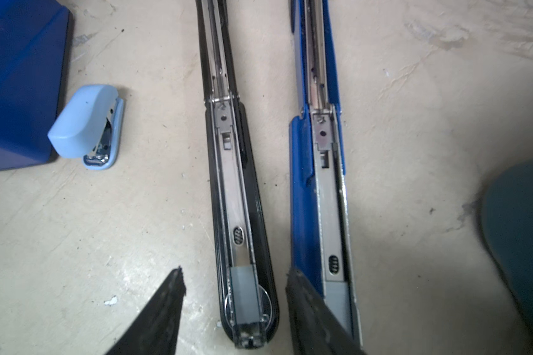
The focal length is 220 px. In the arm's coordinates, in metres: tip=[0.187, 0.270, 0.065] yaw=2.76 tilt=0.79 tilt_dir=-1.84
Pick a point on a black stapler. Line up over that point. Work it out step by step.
Black stapler: at (241, 204)
Spot straight below the gripper: (237, 275)
Offset right in the picture ≈ 0.002 m
Offset up in the picture ≈ 0.035 m
Picture right, in the arm's axes = (cos(yaw), sin(yaw)) = (cos(2.76), sin(2.76)) = (-0.928, 0.372)
Picture up, in the arm's axes = (-sin(yaw), cos(yaw)) = (-0.372, -0.928)
Move = offset right * picture right + offset up * picture up = 0.002 * (-0.928, 0.372) + 0.035 * (-0.372, -0.928) = (-0.015, -0.032) m
New position = tip + move = (0.187, 0.270) + (-0.015, -0.032) = (0.172, 0.238) m
Distance to move = sqrt((-0.015)^2 + (-0.032)^2) = 0.035 m
Lined up before the move (within 0.02 m)? 0.035 >= 0.02, so no
